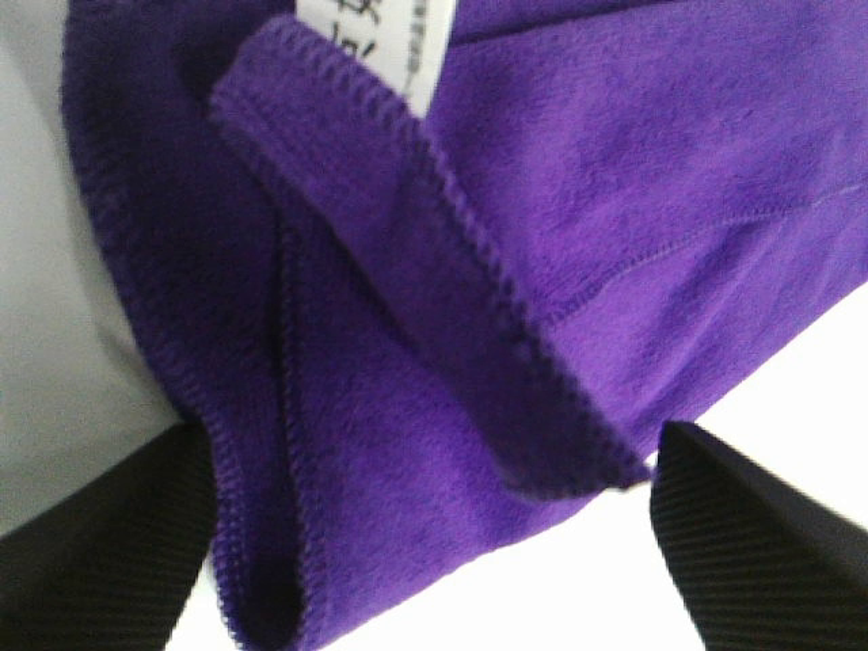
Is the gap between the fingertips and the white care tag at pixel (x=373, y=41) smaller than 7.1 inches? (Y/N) Y.
